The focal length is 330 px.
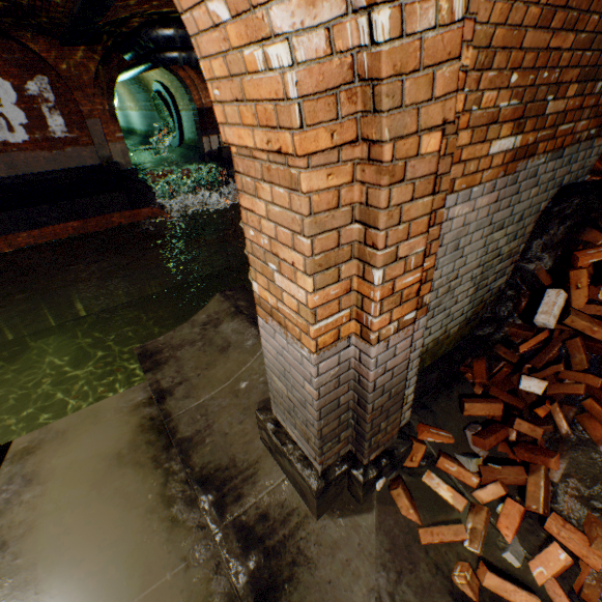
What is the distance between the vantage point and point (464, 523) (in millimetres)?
2391

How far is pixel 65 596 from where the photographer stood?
2351mm

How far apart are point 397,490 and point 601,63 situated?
3499 millimetres

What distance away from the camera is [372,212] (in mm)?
1455

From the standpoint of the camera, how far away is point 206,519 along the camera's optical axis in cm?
260

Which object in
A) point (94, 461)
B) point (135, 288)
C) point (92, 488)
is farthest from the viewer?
point (135, 288)

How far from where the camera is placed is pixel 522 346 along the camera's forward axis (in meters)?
3.08

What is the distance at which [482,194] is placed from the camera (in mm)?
2318

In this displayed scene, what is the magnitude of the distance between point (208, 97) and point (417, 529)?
16.5 meters

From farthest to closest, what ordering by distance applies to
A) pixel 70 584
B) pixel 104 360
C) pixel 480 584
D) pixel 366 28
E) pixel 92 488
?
1. pixel 104 360
2. pixel 92 488
3. pixel 70 584
4. pixel 480 584
5. pixel 366 28

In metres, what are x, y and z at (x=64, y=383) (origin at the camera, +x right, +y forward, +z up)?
(-7.89, 11.25, -2.77)

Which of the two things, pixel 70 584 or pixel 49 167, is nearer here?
pixel 70 584

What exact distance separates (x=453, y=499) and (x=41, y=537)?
319 cm

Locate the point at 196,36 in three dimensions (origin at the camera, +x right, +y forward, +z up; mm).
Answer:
(-448, 1414, 1134)

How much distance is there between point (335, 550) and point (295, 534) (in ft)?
0.99

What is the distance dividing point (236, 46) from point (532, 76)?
1.88 m

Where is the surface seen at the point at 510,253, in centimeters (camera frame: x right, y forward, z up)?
(195, 305, 45)

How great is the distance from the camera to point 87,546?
2.60m

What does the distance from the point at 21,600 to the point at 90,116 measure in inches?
569

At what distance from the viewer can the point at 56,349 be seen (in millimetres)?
12145

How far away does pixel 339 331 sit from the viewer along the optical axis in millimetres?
1834

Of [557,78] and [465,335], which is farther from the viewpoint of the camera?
[465,335]

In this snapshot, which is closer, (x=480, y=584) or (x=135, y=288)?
(x=480, y=584)
